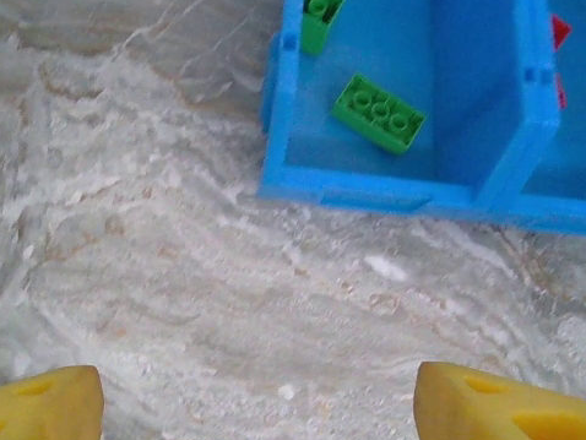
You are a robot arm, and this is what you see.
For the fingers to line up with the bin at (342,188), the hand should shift 5.6 centimeters right.
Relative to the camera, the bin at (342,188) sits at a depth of 31.1 centimeters.
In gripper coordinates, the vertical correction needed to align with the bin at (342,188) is 4.9 centimeters down.
